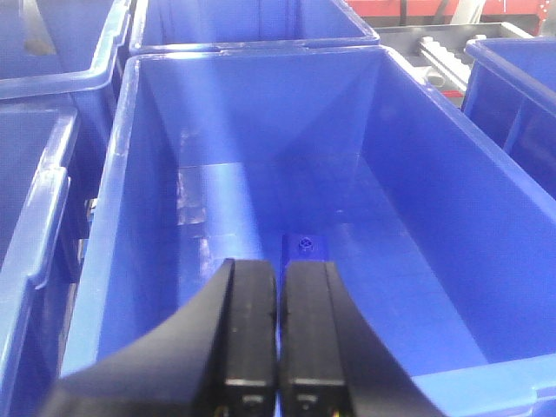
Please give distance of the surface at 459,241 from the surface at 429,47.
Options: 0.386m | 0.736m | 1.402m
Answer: 0.736m
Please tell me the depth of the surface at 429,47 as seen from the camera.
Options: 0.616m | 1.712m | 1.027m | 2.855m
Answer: 1.027m
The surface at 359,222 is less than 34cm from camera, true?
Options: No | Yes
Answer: No
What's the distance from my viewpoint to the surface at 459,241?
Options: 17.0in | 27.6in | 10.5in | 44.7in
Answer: 17.0in
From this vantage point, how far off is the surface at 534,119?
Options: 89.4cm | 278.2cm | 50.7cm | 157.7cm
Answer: 50.7cm
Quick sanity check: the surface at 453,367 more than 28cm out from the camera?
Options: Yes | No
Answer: Yes
